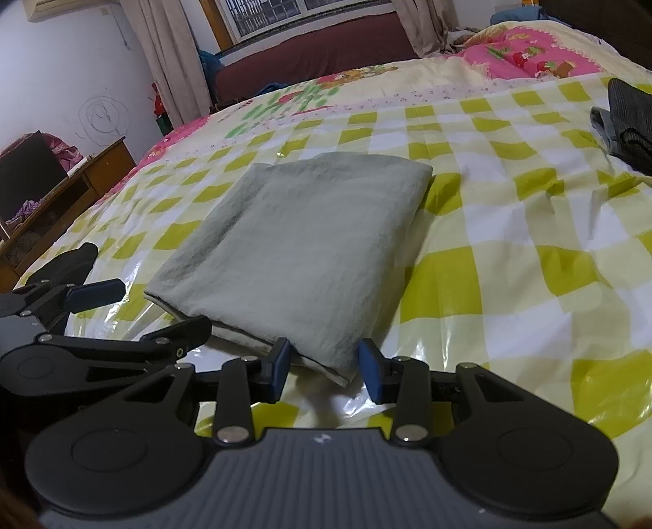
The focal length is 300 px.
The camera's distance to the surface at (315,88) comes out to 897 millimetres.
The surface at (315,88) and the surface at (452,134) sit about 711 millimetres from each other.
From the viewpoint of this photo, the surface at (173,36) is 1724 millimetres away.
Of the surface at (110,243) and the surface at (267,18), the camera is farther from the surface at (267,18).
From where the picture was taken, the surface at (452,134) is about 368 millimetres away.
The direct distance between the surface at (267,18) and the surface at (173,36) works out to 801 millimetres.
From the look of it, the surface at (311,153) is 439 millimetres from the camera.
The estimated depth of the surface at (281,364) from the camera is 108 millimetres.
